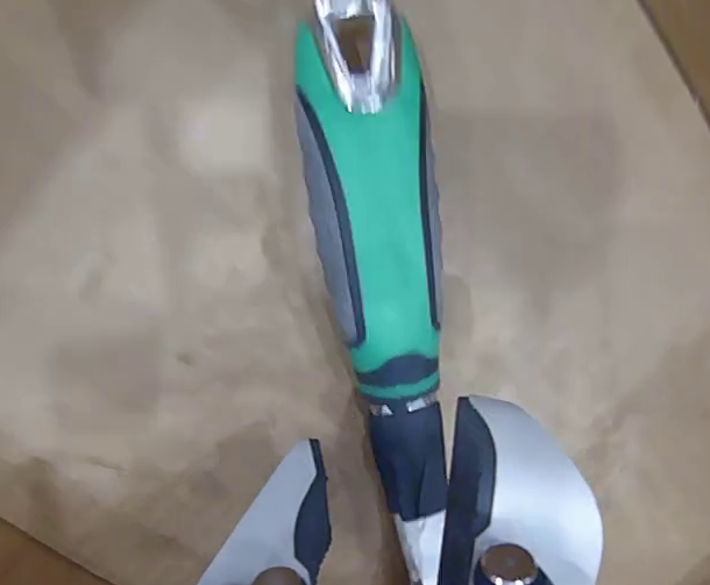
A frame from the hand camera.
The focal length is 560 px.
pixel (x=57, y=555) camera range (mm): 164
farther from lens, pixel (x=463, y=79) or the green-handled ratchet at (x=368, y=200): pixel (x=463, y=79)
viewer distance to pixel (x=567, y=348) (mm): 161
pixel (x=115, y=199) observed depth (mm): 146
